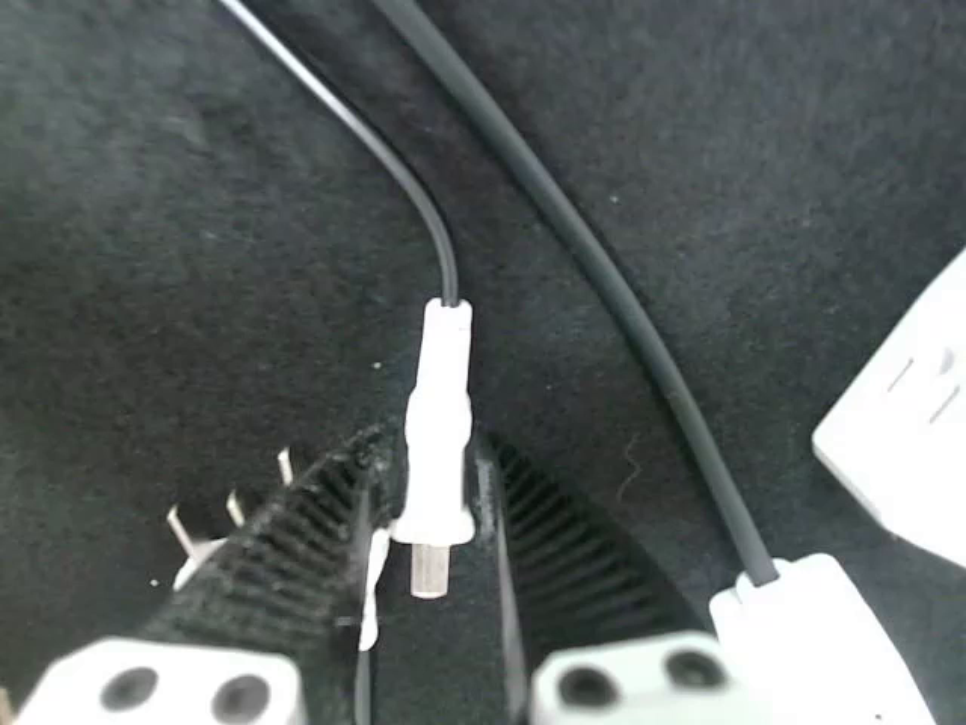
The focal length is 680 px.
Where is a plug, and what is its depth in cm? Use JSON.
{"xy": [433, 521], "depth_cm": 11.9}
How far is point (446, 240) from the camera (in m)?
0.115
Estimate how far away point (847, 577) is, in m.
0.132
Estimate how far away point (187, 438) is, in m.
0.135
